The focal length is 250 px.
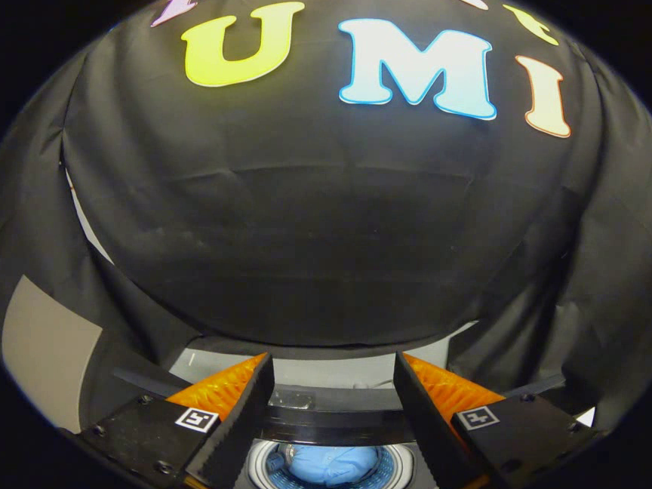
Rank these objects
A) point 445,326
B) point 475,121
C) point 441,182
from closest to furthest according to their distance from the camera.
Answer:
point 475,121 < point 441,182 < point 445,326

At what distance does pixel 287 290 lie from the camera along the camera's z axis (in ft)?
2.754

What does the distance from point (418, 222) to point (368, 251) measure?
0.584ft

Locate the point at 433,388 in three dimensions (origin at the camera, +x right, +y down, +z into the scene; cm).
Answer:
(5.0, 7.7, 9.0)

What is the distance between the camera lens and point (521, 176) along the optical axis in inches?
19.40

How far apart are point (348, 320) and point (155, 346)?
0.844 m

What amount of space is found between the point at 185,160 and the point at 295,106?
33.5 cm

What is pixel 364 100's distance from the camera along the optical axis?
46.8 centimetres

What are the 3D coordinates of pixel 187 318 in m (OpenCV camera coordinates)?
(-0.607, 0.354, 0.908)

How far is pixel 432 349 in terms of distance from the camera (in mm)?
1017

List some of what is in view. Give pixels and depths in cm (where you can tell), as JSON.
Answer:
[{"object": "small top-loading washing machine", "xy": [332, 433]}, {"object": "lid", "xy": [336, 392], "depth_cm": 29.7}, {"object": "pale grey panel", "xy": [47, 349]}]

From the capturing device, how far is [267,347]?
999mm

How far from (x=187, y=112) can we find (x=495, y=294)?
1.256m

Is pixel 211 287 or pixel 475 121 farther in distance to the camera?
pixel 211 287

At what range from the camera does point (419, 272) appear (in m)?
0.754

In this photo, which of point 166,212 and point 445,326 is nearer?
point 166,212

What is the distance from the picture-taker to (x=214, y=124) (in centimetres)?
51.7

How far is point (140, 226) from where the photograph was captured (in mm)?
646
